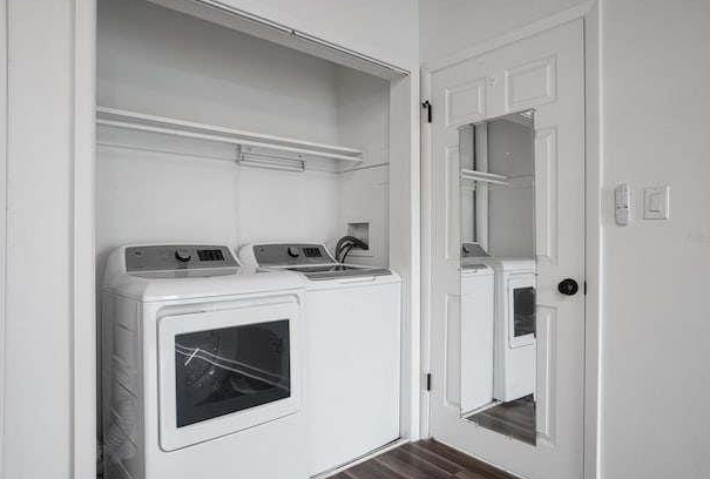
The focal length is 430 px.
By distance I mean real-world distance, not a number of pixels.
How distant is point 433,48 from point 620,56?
3.24ft

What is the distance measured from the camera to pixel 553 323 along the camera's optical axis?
1.86 meters

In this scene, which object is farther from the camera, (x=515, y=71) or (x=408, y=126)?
(x=408, y=126)

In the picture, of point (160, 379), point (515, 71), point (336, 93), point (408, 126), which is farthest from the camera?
point (336, 93)

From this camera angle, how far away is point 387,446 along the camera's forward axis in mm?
2324

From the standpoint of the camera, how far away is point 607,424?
5.60 feet

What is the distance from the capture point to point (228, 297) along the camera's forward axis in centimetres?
163

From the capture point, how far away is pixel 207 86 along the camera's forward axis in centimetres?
246

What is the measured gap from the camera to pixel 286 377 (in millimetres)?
1805

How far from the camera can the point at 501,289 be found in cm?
209

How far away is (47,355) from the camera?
1.32 meters

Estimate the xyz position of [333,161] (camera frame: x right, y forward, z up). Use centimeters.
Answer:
(-15, 300, 55)

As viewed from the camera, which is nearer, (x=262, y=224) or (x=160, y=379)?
(x=160, y=379)

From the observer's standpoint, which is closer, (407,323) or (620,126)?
(620,126)

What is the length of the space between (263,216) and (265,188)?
0.18m

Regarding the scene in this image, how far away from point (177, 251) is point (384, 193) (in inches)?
48.9

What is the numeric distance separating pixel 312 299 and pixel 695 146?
160 cm

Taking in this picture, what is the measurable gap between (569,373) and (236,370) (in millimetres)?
1384

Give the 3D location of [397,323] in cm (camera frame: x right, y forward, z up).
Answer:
(24, 239, -47)

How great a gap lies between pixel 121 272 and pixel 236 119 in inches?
46.7

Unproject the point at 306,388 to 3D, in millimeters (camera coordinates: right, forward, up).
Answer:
(-214, 1892, -660)

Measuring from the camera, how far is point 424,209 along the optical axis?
2.40 metres

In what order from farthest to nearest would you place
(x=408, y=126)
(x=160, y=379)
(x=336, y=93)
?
(x=336, y=93), (x=408, y=126), (x=160, y=379)
